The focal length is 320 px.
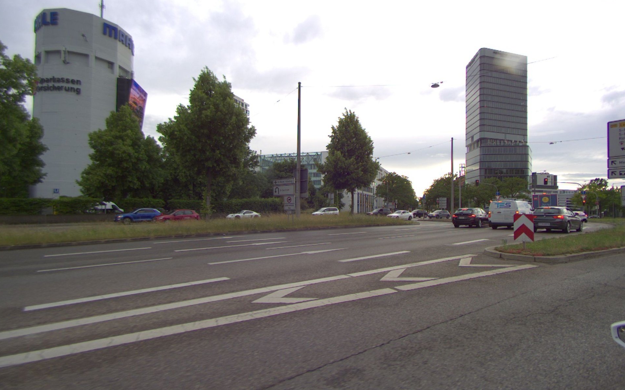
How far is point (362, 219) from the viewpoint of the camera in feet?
88.5

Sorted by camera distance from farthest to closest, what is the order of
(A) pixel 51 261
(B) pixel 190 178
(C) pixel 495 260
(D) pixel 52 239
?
(B) pixel 190 178 > (D) pixel 52 239 > (A) pixel 51 261 > (C) pixel 495 260

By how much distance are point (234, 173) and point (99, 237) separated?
8603mm

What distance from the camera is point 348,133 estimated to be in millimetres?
29742

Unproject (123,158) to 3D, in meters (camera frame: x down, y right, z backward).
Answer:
(-3.83, -20.70, -35.45)

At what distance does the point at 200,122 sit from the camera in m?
20.4

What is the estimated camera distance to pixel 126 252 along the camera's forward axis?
1010cm

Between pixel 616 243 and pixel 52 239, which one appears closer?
pixel 616 243

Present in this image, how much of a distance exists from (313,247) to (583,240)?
8.42 meters

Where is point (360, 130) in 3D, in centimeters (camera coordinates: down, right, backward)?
(-562, 439, -2914)

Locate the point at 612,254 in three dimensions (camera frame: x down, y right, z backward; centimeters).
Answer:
(159, 834, -889)

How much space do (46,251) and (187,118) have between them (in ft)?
34.1

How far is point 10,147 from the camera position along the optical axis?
44.6 feet

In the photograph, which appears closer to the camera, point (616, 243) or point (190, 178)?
point (616, 243)

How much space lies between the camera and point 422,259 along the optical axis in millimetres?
7615

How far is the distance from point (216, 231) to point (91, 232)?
570 centimetres

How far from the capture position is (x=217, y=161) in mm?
21079

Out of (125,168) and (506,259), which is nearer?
(506,259)

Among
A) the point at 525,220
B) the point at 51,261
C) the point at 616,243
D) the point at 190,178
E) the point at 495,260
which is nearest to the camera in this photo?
the point at 495,260

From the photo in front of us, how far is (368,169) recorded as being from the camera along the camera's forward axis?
3009 centimetres

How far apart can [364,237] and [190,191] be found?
34.6 m

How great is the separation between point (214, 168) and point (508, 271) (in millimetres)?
17974

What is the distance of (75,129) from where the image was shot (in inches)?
2223
